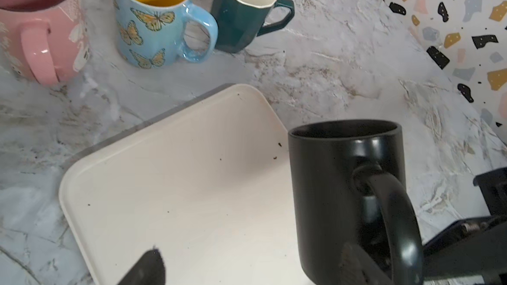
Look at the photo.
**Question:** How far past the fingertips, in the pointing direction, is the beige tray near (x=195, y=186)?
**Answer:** Approx. 8 inches.

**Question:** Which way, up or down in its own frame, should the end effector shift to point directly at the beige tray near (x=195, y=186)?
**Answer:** You'd move down.

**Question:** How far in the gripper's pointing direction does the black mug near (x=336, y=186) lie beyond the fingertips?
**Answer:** Close to 3 inches.

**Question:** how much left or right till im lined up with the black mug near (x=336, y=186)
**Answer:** Roughly 2 inches right.

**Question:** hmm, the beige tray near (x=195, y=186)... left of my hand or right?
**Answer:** My answer: left.

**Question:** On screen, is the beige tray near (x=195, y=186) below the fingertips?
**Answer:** No.

